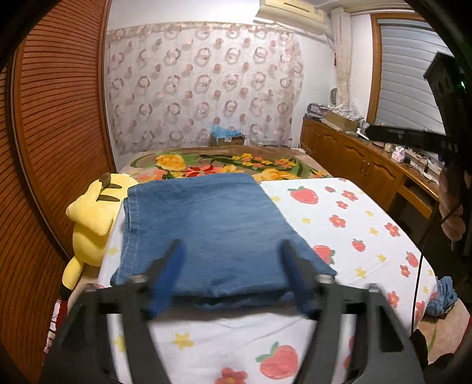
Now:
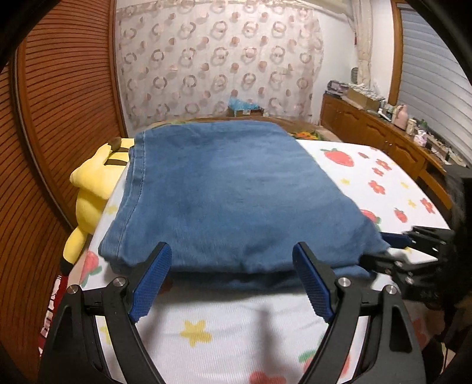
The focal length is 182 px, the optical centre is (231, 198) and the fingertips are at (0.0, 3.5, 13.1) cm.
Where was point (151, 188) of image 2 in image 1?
[145, 237]
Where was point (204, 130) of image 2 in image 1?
[185, 185]
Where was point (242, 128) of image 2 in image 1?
[216, 181]
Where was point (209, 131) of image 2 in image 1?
[189, 186]
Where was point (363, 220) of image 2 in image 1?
[312, 257]
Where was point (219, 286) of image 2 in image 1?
[196, 308]
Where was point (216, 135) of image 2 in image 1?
[194, 190]
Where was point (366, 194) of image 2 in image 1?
[325, 230]
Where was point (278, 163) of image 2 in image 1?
[244, 214]
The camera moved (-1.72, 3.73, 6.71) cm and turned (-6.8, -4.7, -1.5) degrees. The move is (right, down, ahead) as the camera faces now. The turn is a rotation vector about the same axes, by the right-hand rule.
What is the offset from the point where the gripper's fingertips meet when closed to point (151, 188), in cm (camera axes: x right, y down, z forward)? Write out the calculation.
Match in image 1: (145, 237)
Lens distortion: too large to triangulate
Estimated depth ≈ 18.8 cm
Right of the camera ≈ -8.8 cm
Down from the camera ≈ -1.1 cm
From the fingertips = (right, down, depth) - fingertips = (-8.8, -1.1, 18.8) - (0.0, 3.5, 13.1) = (-8.8, -4.6, 5.7) cm
If I closed now, would that point be between the fingertips? no
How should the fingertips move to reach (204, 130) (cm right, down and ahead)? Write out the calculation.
Match in image 1: (185, 185)
Lens distortion: too large to triangulate
Estimated depth ≈ 26.7 cm
Right of the camera ≈ -4.1 cm
Down from the camera ≈ -10.5 cm
From the fingertips = (right, down, depth) - fingertips = (-4.1, -10.5, 26.7) - (0.0, 3.5, 13.1) = (-4.1, -14.0, 13.6) cm
If I closed now, would that point be between the fingertips? no
